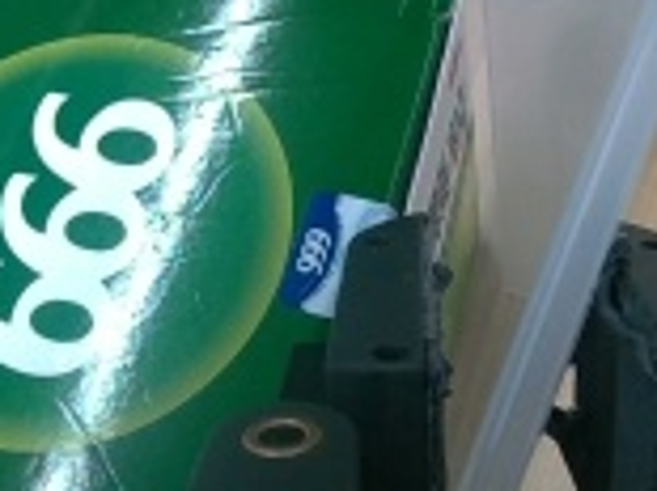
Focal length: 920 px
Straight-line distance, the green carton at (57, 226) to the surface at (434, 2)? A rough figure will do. about 5 centimeters
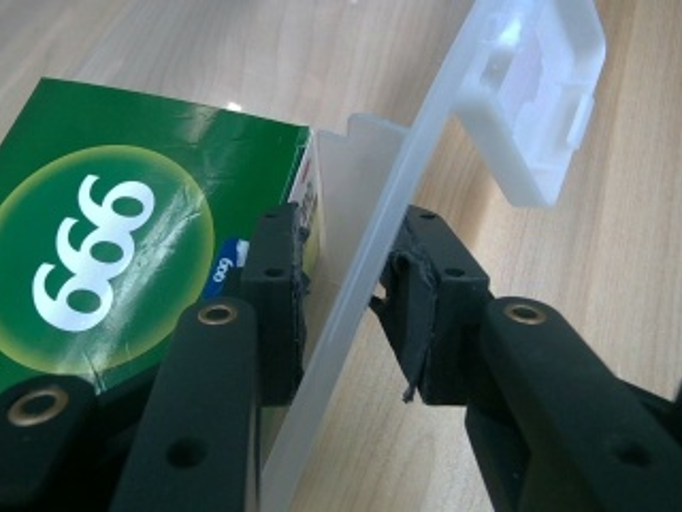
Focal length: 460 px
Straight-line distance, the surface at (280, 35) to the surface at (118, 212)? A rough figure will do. about 16 centimeters
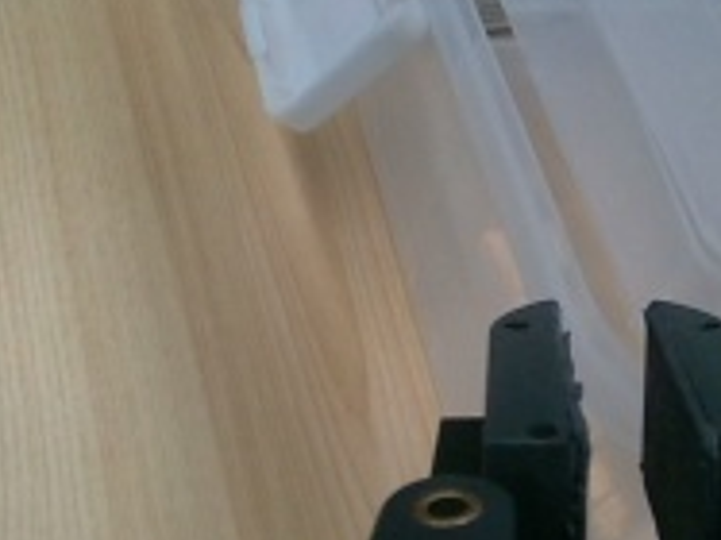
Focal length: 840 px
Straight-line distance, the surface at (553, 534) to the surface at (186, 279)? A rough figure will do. about 19 centimeters
